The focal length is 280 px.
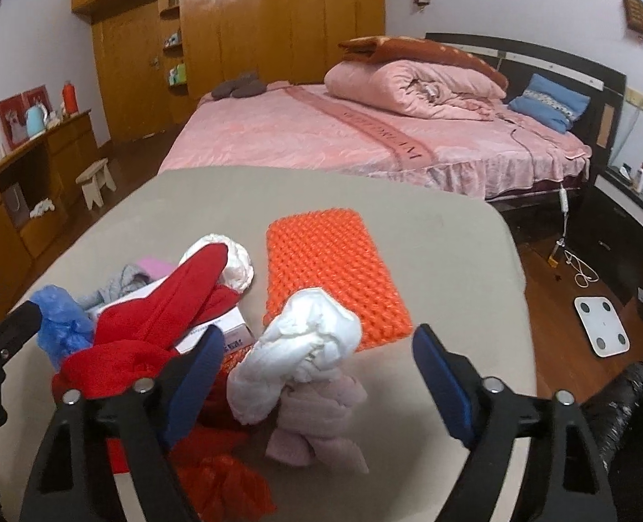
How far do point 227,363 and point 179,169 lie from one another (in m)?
0.410

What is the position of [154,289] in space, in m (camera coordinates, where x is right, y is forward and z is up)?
(-0.105, 0.152, -0.018)

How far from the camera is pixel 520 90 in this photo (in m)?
1.202

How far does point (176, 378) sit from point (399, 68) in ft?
3.478

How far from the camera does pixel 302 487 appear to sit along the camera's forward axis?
0.114m

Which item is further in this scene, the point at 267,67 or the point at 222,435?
the point at 267,67

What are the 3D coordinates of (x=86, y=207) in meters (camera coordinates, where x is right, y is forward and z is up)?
(-1.683, 1.448, 0.379)

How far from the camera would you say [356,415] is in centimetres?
14.8

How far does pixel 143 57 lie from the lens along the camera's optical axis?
2.121m

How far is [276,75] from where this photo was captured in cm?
248.5

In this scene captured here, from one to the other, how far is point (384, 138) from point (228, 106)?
35.06 inches

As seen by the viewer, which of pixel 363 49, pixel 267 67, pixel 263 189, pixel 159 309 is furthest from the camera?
pixel 267 67

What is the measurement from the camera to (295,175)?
38.3cm

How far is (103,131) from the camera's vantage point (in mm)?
2463

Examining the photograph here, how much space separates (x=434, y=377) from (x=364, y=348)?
95mm

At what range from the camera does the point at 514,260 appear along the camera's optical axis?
10.07 inches

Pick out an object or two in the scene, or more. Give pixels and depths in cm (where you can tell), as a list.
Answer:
- pinkish wad (318,418): 12.0 cm
- black bin (637,395)
- white crumpled wad (304,341): 12.1 cm
- white box (222,332)

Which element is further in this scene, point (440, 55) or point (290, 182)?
point (440, 55)
